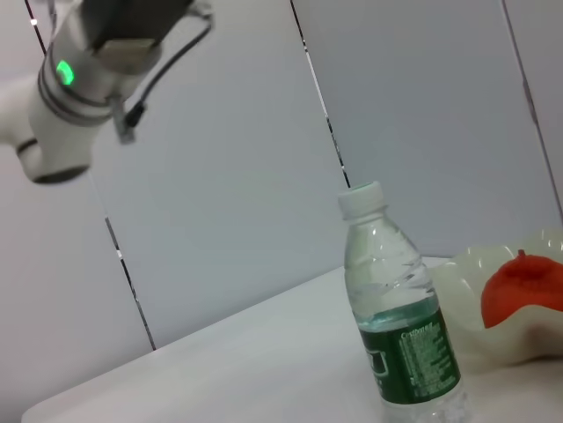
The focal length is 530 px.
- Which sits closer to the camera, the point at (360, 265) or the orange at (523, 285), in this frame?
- the point at (360, 265)
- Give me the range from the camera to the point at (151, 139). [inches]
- 32.6 in
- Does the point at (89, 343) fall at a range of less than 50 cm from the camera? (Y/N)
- N
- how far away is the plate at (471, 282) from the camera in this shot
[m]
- 0.555 m
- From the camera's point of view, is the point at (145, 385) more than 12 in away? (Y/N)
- Y
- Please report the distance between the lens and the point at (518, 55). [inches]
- 22.4 in
